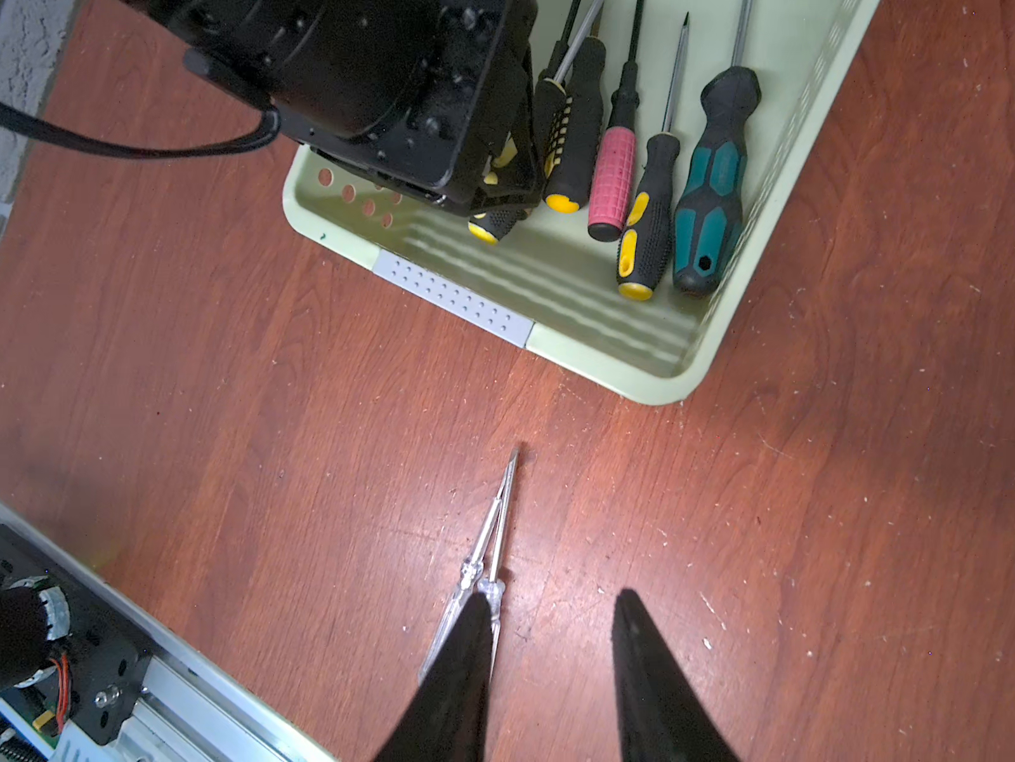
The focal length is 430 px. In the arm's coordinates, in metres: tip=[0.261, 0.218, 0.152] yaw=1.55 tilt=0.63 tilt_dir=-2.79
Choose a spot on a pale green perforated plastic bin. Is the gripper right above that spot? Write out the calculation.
Pale green perforated plastic bin: at (532, 289)
Where the gripper would land: (620, 502)
Error right in the picture ≈ -0.048 m
Error up in the picture ≈ 0.114 m
Picture right, in the arm's axes = (cos(yaw), sin(yaw)) = (cos(1.55), sin(1.55)) = (0.021, 1.000)
Picture up, in the arm's axes = (-sin(yaw), cos(yaw)) = (-1.000, 0.021)
Move = error right · picture right + error up · picture up = -0.048 · (0.021, 1.000) + 0.114 · (-1.000, 0.021) = (-0.115, -0.046) m
New position = tip + move = (0.261, 0.218) + (-0.115, -0.046) = (0.146, 0.172) m
Length of the move = √((-0.115)² + (-0.046)²) = 0.124 m
Lined up (within 0.02 m)? 0.124 ≥ 0.02, so no
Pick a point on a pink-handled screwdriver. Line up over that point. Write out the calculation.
Pink-handled screwdriver: at (616, 154)
Where the gripper would land: (620, 502)
Error right in the picture ≈ 0.004 m
Error up in the picture ≈ 0.176 m
Picture right, in the arm's axes = (cos(yaw), sin(yaw)) = (cos(1.55), sin(1.55)) = (0.021, 1.000)
Picture up, in the arm's axes = (-sin(yaw), cos(yaw)) = (-1.000, 0.021)
Move = error right · picture right + error up · picture up = 0.004 · (0.021, 1.000) + 0.176 · (-1.000, 0.021) = (-0.176, 0.008) m
New position = tip + move = (0.261, 0.218) + (-0.176, 0.008) = (0.085, 0.226) m
Length of the move = √((-0.176)² + 0.008²) = 0.176 m
Lined up to begin with (within 0.02 m)? 0.176 ≥ 0.02, so no
